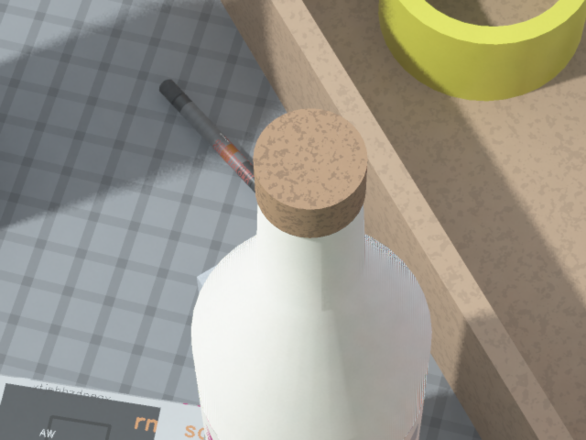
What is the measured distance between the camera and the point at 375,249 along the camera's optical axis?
22.81 inches

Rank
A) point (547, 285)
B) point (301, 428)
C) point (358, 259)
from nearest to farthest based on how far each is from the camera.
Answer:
point (358, 259) → point (301, 428) → point (547, 285)

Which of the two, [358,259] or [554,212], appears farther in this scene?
[554,212]

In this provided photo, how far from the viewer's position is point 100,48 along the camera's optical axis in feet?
2.86

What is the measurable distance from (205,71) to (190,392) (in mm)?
154

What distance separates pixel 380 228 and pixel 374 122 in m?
0.05

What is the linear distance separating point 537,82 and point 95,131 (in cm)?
19.6

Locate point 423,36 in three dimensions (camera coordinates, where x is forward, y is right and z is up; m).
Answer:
(0.825, 0.056, 0.079)

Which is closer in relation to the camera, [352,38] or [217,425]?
[217,425]

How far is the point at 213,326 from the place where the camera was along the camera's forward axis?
59.0 cm

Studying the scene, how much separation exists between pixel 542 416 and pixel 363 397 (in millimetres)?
149

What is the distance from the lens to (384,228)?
78.5 cm

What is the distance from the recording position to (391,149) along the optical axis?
0.76 metres

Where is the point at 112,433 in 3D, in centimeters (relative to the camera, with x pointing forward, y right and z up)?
(70.6, -6.6, -7.8)

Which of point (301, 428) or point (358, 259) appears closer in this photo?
point (358, 259)

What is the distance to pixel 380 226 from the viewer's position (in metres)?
0.79

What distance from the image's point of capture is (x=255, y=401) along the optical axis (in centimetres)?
58.5

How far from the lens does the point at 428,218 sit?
748mm

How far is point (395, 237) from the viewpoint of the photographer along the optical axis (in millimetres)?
775

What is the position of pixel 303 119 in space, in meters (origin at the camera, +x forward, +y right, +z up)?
(0.510, 0.003, 0.027)

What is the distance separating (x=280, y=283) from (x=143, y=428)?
0.590 ft

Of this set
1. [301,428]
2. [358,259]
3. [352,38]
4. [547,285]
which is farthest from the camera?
[352,38]

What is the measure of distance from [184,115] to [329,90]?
9.8 centimetres
